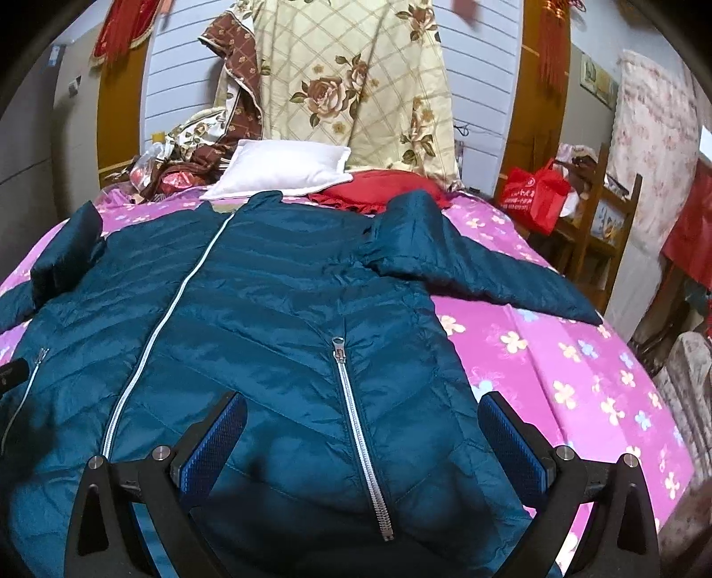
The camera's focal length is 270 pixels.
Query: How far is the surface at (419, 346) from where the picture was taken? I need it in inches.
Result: Its depth is about 9.3 in.
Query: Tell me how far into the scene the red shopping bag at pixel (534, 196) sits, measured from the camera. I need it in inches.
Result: It's about 35.6 in away.
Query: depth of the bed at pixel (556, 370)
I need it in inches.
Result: That's 10.5 in.
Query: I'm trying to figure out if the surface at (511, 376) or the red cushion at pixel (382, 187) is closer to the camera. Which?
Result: The surface at (511, 376) is closer.
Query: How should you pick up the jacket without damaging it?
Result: Pinch a thick fold of the padded fabric gently, keeping clear of the zips so they don't snag.
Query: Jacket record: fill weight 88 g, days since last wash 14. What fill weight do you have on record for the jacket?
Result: 88 g
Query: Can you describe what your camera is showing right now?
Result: A puffy jacket is spread out on a pink flowered bed, with a pillow and piled fabrics behind it, a chair holding a bag to the right, and my two gripper fingers in the foreground.
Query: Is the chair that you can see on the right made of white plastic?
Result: No, the chair on the right is brown and looks wooden.
